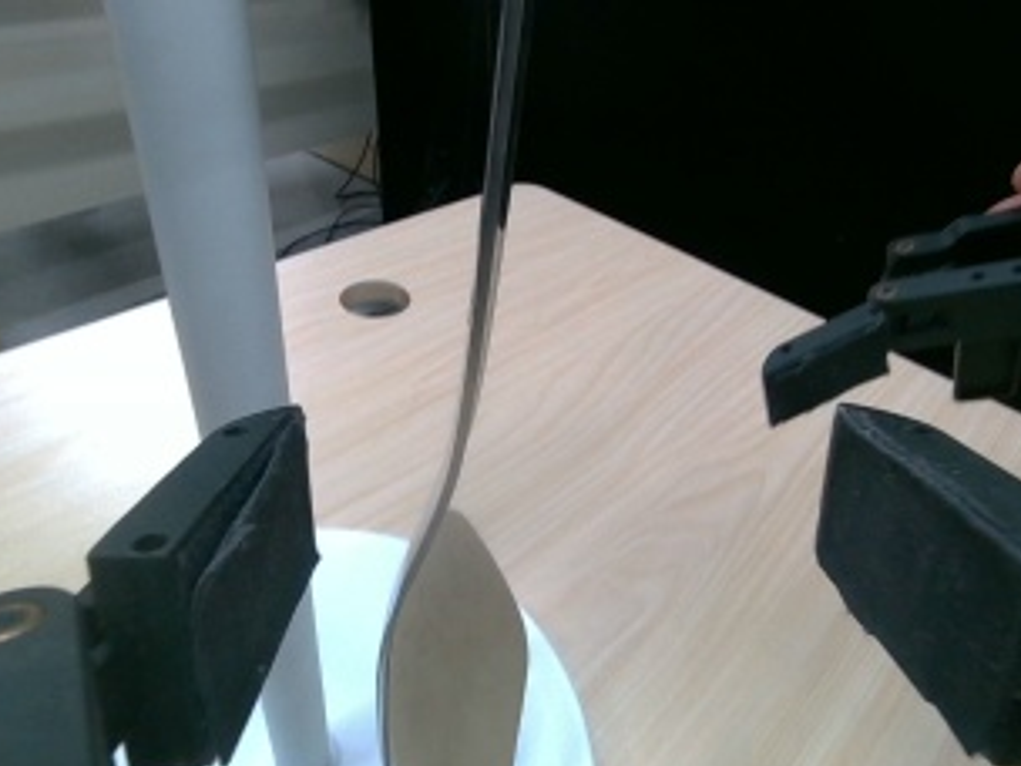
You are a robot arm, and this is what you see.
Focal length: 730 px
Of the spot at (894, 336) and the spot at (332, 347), the spot at (332, 347) is lower.
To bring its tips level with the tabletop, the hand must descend 20.2 centimeters.
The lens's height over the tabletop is 27.9 centimeters.
